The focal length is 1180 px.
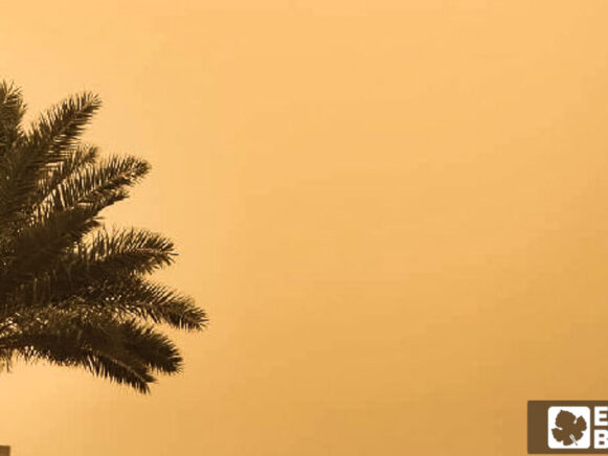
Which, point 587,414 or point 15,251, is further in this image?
point 587,414

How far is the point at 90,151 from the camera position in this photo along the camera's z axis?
18.0 metres

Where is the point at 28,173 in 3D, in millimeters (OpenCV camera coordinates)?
(-3866, -771, 16638)

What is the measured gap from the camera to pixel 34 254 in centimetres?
1642

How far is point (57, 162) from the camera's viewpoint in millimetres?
17154

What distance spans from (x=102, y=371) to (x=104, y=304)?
127 cm

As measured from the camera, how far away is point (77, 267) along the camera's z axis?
16.9 m

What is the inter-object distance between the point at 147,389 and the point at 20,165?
429 cm

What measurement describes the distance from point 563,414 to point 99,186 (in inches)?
1525

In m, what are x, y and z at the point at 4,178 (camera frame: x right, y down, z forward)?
(-4.19, -0.70, 16.59)

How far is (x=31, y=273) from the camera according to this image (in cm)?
1656

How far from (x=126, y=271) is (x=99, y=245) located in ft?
1.86

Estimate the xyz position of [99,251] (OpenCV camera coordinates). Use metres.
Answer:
(-2.95, 0.34, 17.12)

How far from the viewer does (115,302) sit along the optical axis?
57.1 feet

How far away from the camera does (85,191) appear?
17085 mm

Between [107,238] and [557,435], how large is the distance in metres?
37.9

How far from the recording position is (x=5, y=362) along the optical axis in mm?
17408

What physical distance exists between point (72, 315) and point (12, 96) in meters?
3.59

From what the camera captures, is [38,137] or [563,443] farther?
[563,443]

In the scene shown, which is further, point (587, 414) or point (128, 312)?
point (587, 414)

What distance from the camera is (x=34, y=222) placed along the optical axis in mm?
16708
